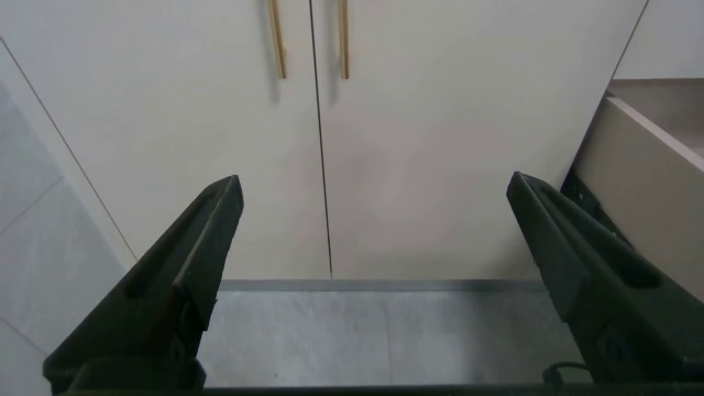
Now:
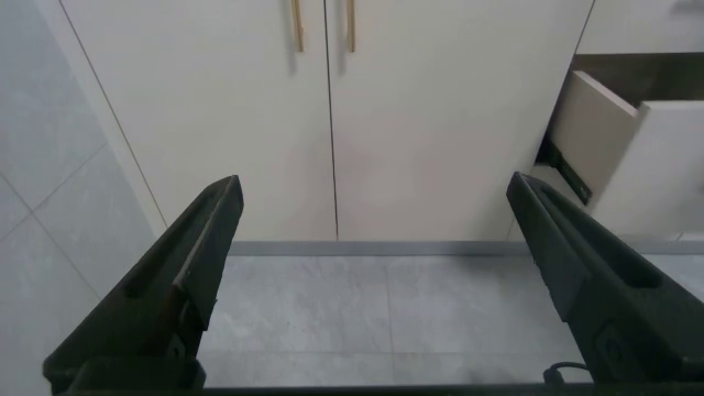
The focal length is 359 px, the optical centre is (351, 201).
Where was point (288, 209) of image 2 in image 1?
[276, 247]
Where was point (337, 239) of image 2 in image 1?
[330, 277]
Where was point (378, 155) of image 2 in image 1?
[378, 191]
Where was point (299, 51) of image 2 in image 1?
[282, 77]
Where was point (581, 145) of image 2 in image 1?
[618, 188]
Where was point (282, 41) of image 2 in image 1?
[261, 64]
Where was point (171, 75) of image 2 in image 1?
[131, 103]
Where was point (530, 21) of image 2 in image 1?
[561, 41]
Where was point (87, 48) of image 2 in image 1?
[28, 72]
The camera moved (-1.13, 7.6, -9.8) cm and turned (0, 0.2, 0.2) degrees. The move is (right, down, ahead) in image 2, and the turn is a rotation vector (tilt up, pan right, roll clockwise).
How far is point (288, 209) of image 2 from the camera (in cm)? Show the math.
Match in image 1: (276, 247)
Lens distortion: small
With the camera's turn undone = (276, 247) rotated by (0, -0.2, -0.2) degrees = (275, 247)
Shift in y = 247 - 209 = 38 px
Pixels from centre = 247 - 201 = 46 px
Depth = (focal length * move down - pixels from centre * move ahead) / shift = (359 * 7.6 - 46 * (-9.8)) / 38 = (2728.4 - (-450.8)) / 38 = 3179.2 / 38 = 83.7 cm
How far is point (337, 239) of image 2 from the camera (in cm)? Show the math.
Match in image 1: (330, 277)
Lens distortion: small
With the camera's turn undone = (330, 277) rotated by (0, -0.2, -0.2) degrees = (329, 277)
Shift in y = 277 - 239 = 38 px
Pixels from centre = 277 - 201 = 76 px
Depth = (focal length * move down - pixels from centre * move ahead) / shift = (359 * 7.6 - 76 * (-9.8)) / 38 = (2728.4 - (-744.8)) / 38 = 3473.2 / 38 = 91.4 cm
